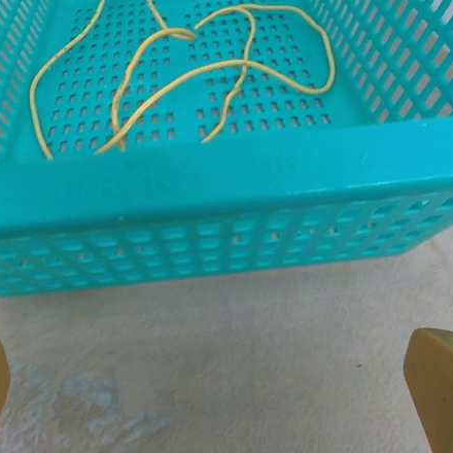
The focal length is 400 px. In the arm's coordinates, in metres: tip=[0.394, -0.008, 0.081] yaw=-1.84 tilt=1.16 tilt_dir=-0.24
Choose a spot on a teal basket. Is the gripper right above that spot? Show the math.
Teal basket: at (359, 170)
Where the gripper would land: (212, 416)
Error right in the image ≈ 0.031 m
Error up in the image ≈ 0.018 m
Image right, in the arm's axes = (cos(yaw), sin(yaw)) = (cos(-1.84), sin(-1.84)) = (-0.266, -0.964)
Image up, in the arm's axes = (-sin(yaw), cos(yaw)) = (0.964, -0.266)
Move = error right × image right + error up × image up = 0.031 × (-0.266, -0.964) + 0.018 × (0.964, -0.266) = (0.009, -0.035) m
Target = tip + move = (0.394, -0.008) + (0.009, -0.035) = (0.403, -0.043) m
Distance to move = √(0.009² + (-0.035)²) = 0.036 m
Lined up (within 0.02 m)? 0.036 ≥ 0.02, so no
